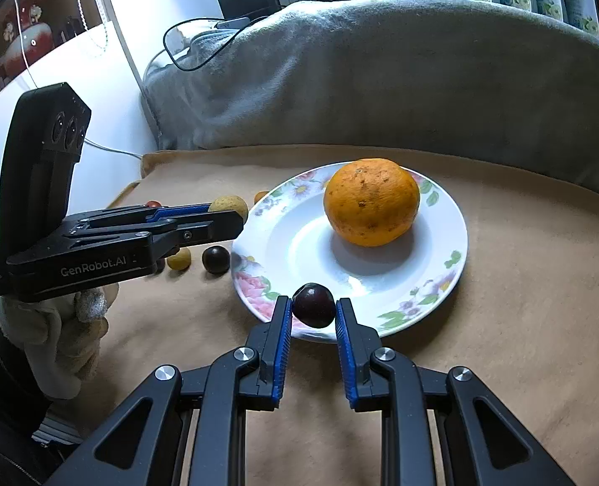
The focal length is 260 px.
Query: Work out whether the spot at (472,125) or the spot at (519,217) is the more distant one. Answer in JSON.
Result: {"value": "spot at (472,125)"}
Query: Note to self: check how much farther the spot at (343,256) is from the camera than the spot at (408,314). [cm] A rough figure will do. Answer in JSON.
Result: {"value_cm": 7}
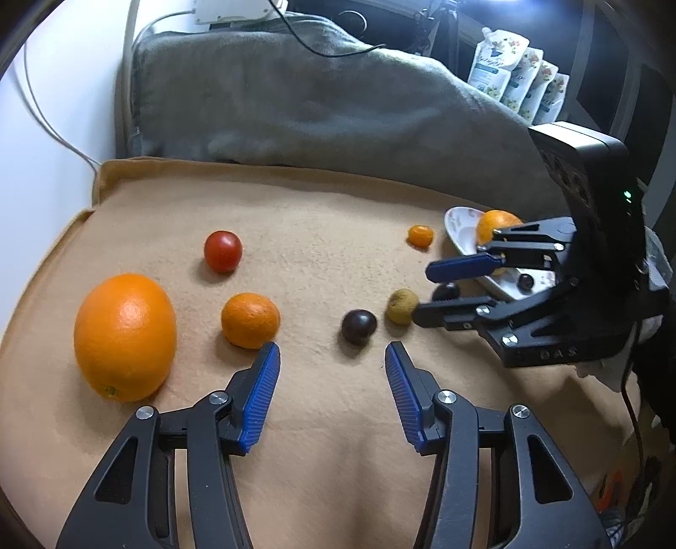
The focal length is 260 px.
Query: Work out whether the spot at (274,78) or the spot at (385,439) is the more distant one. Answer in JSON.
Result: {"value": "spot at (274,78)"}
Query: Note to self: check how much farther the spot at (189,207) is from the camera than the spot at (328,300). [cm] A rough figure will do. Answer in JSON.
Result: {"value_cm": 4}
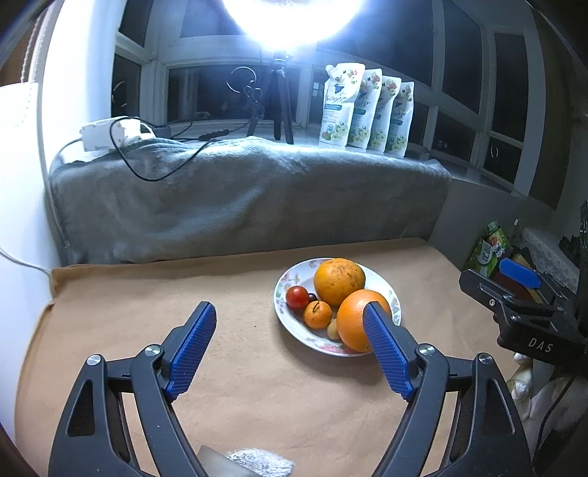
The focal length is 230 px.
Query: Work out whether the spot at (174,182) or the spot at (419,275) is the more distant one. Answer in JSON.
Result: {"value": "spot at (419,275)"}
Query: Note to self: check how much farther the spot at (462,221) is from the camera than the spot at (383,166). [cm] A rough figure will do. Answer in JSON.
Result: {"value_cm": 15}
